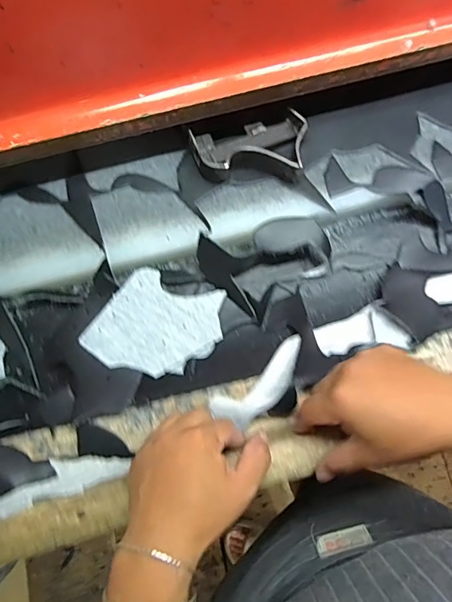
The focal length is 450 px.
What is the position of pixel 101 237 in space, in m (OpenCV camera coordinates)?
(-0.123, -0.063, 0.451)

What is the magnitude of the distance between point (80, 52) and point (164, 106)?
0.083 meters

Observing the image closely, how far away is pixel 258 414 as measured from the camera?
412 mm

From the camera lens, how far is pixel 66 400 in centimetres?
42.7

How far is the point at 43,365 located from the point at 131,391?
9.9cm

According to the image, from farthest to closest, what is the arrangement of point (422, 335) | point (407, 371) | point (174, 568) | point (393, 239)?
1. point (393, 239)
2. point (422, 335)
3. point (407, 371)
4. point (174, 568)

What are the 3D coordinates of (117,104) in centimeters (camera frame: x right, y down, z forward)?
(-9.7, -17.6, 41.0)

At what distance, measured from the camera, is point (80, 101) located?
15.82 inches

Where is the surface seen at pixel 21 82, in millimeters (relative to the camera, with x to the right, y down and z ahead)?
(-167, -178, 372)

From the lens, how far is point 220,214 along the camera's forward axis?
0.458 meters

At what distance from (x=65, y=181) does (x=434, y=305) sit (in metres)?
0.393

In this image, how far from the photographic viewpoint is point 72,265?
0.448 metres

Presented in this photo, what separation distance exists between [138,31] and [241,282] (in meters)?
0.241

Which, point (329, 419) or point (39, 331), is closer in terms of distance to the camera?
point (329, 419)

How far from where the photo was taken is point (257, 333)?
454 millimetres

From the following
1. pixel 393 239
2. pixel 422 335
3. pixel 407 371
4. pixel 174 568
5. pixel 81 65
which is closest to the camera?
pixel 174 568

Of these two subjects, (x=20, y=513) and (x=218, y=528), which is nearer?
(x=218, y=528)

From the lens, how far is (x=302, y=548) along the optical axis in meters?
0.453

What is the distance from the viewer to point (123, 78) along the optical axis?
0.393m

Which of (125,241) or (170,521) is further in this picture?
(125,241)

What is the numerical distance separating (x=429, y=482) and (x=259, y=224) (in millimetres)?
501

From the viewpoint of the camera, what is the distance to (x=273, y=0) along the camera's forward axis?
0.360 m

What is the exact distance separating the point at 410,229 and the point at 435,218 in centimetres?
2.6
